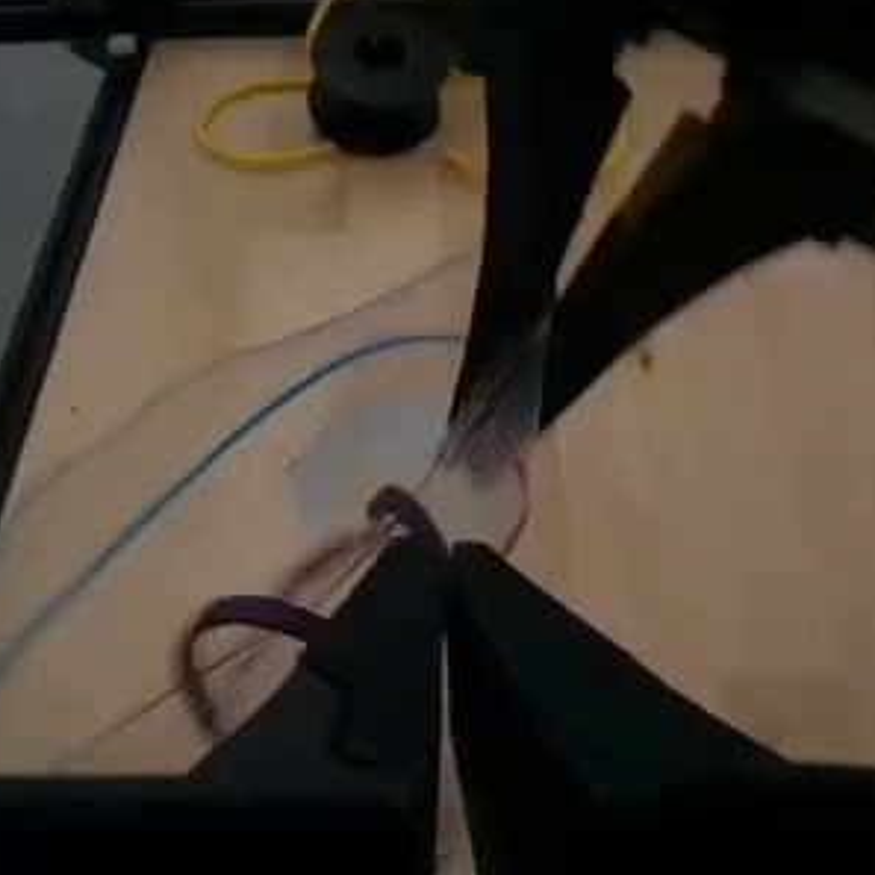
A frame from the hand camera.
Question: For this image, determine the depth of the small black spool at (378, 51). Answer in inches.
Answer: Approximately 18.2 inches.

Question: How broad is the small black spool at (378, 51)? Answer in inches.
Answer: Approximately 2.3 inches.

